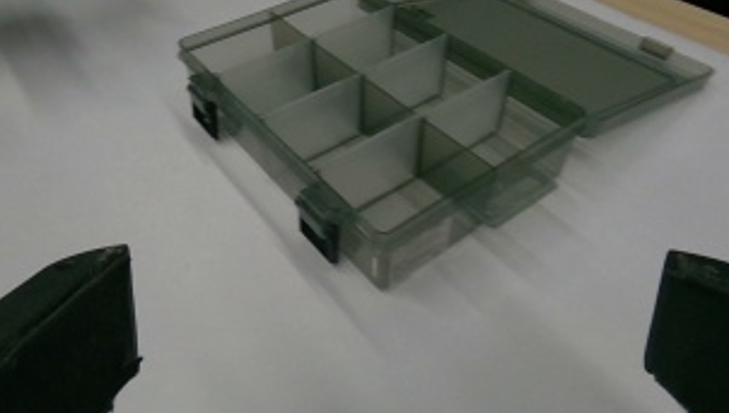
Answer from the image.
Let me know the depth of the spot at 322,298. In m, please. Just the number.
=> 0.236
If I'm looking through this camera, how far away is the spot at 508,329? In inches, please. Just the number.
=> 8.8
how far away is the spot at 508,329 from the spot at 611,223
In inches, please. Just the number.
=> 3.4
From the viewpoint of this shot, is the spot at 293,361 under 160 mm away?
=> no
